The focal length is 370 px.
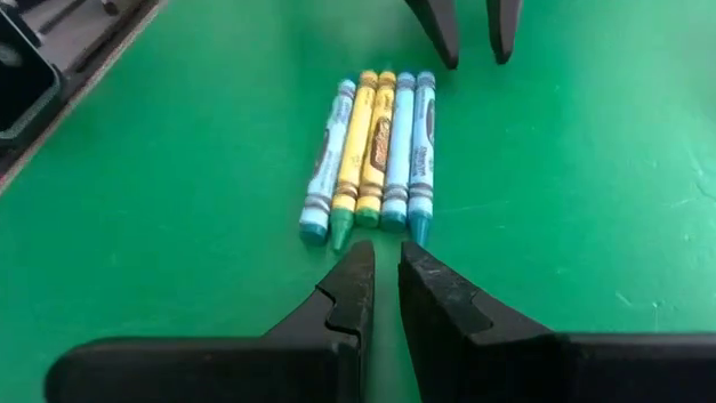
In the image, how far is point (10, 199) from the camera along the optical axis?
0.14 metres

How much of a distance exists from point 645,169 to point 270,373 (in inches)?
6.24

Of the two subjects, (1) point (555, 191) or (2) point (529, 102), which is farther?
(2) point (529, 102)

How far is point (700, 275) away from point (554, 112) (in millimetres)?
80

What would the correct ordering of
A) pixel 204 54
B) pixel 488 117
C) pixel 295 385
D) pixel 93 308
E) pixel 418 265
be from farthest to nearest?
1. pixel 204 54
2. pixel 488 117
3. pixel 93 308
4. pixel 418 265
5. pixel 295 385

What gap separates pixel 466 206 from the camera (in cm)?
13.1

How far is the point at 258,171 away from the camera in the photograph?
144mm

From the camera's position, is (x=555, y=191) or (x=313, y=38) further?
(x=313, y=38)

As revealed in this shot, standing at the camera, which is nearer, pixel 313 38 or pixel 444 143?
pixel 444 143

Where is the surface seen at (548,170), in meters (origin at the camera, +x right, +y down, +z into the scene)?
(0.072, -0.012, 0.139)

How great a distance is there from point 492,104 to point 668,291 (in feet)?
0.31

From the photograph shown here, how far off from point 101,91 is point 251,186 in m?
0.11

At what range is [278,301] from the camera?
4.37 inches

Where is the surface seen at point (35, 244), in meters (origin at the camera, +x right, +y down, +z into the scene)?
(-0.111, 0.015, 0.127)

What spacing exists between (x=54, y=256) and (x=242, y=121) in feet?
0.28

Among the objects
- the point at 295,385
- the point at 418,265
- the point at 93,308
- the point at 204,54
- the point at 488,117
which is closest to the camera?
the point at 295,385

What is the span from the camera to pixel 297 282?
11.5cm

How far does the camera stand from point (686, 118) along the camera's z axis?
6.08 inches

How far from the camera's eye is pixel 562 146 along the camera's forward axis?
5.78 inches

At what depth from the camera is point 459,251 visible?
0.12 m

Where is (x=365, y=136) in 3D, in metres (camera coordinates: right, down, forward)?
(0.003, -0.025, 0.144)

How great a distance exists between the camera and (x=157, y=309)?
111 mm

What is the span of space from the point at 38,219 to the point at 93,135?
4.5 cm
